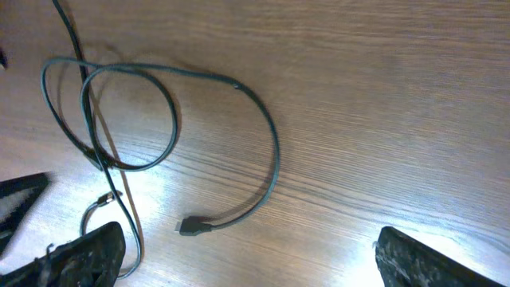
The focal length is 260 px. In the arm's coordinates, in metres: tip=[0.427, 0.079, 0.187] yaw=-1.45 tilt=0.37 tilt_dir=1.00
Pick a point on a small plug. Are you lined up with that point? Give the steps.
Small plug: pixel (192, 227)
Going straight down, the gripper lands at: (306, 141)
Error right in the picture ≈ -0.141 m
Error up in the picture ≈ -0.121 m
Picture right, in the arm's axes = (cos(yaw), sin(yaw)) = (cos(-1.45), sin(-1.45)) = (0.121, -0.993)
Picture up, in the arm's axes = (-sin(yaw), cos(yaw)) = (0.993, 0.121)
Move = error right × picture right + error up × picture up = -0.141 × (0.121, -0.993) + (-0.121) × (0.993, 0.121) = (-0.137, 0.125) m
Goal = tip + move = (0.427, 0.079) + (-0.137, 0.125) = (0.290, 0.204) m
Distance to move = √((-0.137)² + 0.125²) = 0.185 m
Lined up (within 0.02 m)? 0.185 ≥ 0.02, so no
